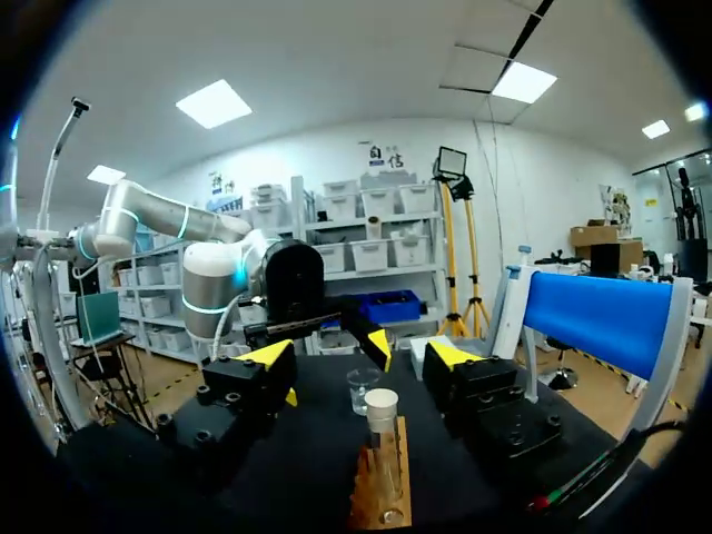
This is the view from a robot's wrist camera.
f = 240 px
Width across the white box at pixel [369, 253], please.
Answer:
24 centimeters
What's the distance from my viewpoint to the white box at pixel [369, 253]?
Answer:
177 centimeters
